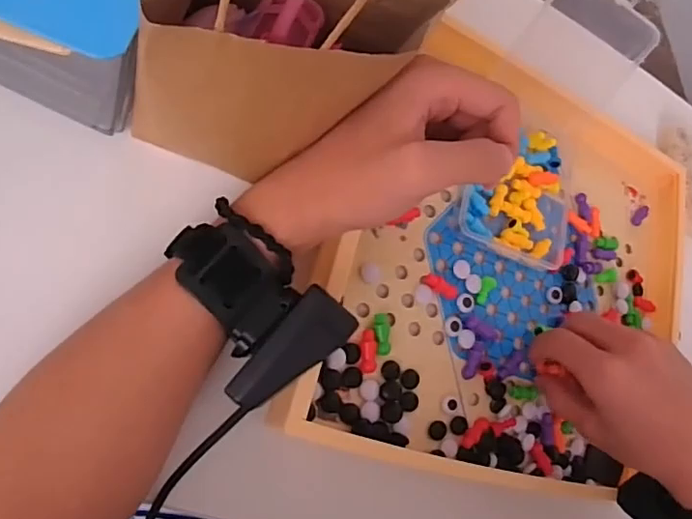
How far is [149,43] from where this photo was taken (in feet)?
0.668

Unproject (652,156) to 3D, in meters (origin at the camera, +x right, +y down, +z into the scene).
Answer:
(0.275, -0.089, 0.479)

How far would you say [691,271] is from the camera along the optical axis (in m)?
0.513

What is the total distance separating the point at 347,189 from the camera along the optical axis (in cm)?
26.6

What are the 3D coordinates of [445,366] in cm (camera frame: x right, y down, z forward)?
(6.3, 6.9, 37.4)

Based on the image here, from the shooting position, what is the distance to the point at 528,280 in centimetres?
41.7

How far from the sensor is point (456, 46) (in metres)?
0.400

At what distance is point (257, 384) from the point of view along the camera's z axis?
0.281 m

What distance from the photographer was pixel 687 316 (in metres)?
0.503

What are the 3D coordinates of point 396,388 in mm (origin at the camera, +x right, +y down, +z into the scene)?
(30, 78, 354)

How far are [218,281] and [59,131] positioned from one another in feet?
0.439

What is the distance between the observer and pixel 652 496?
1.123ft

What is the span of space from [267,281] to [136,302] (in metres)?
0.061

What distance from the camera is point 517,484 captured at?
36.1 cm
